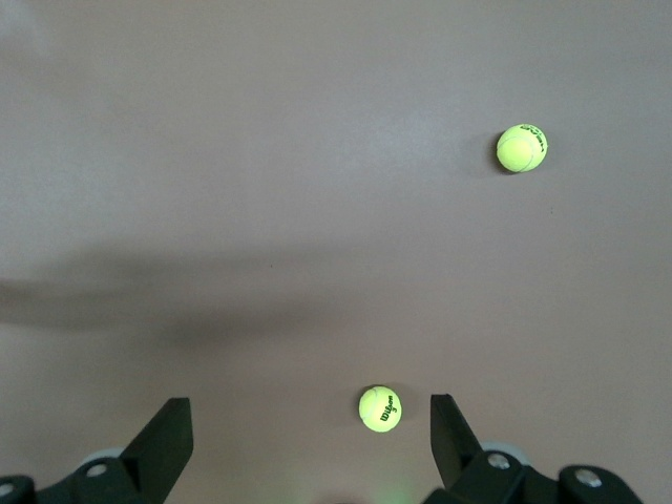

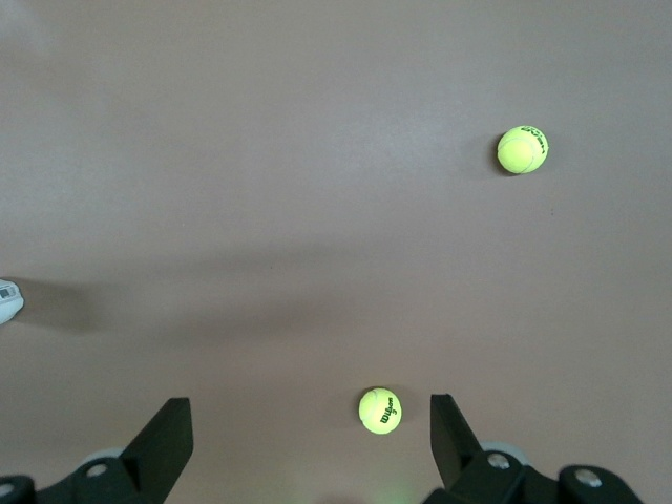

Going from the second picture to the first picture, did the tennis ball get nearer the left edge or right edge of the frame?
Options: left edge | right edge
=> left edge
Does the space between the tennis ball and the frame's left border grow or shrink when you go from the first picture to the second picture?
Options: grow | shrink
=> grow
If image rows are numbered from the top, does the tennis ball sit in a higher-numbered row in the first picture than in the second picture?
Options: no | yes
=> yes
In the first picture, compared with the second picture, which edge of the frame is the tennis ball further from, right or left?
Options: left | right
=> right
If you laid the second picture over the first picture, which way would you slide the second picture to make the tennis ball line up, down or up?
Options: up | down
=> down
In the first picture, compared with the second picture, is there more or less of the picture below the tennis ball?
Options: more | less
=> less
